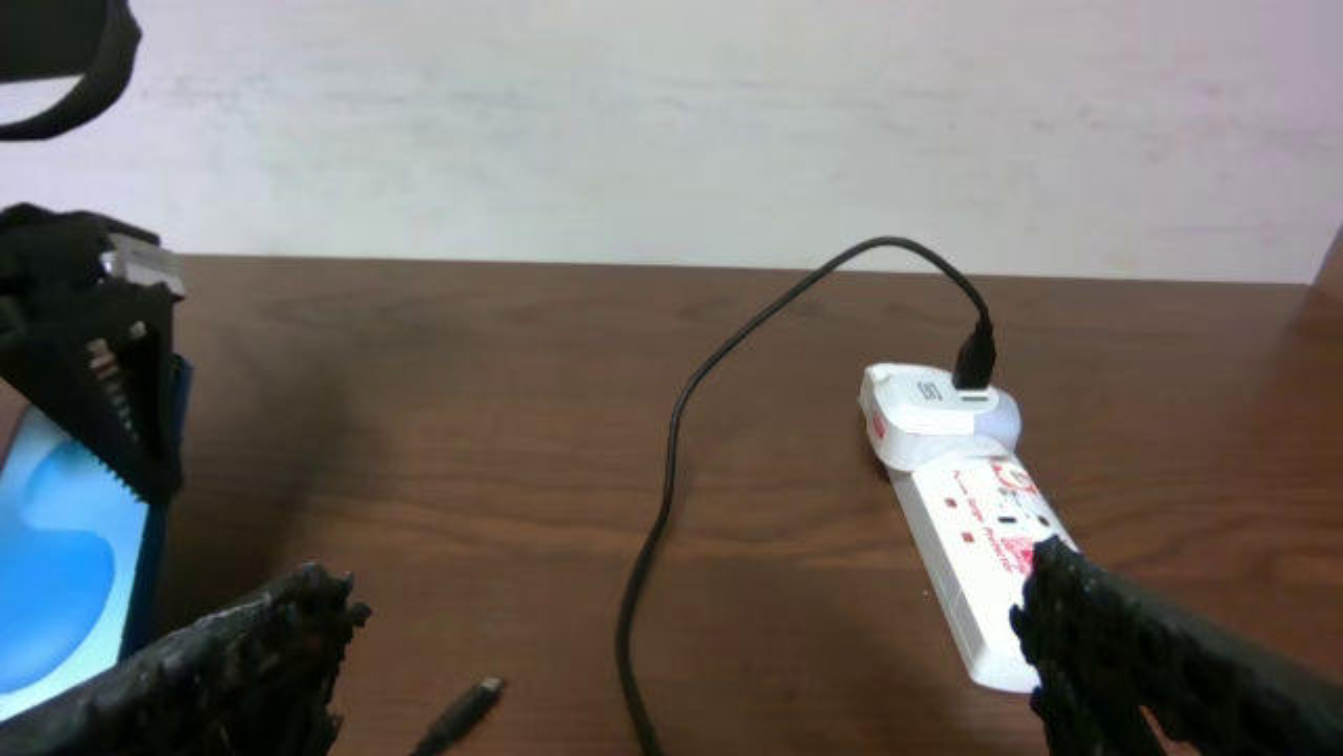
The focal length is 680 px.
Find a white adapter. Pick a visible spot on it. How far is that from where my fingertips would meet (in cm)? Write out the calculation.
Where the fingertips would meet: at (664, 625), depth ≈ 9.5 cm
White adapter: at (945, 431), depth ≈ 32.6 cm
Ahead = object depth − fingertip depth = 32.6 − 9.5 = 23.1 cm
Right of the fingertips ≈ 13.4 cm
Down from the fingertips ≈ -0.8 cm
Straight-line distance = √(ahead² + right² + down²) = √(23.1² + 13.4² + (-0.8)²) = 26.7 cm
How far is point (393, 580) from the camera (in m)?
0.308
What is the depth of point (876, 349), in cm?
48.9
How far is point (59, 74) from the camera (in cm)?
24.7
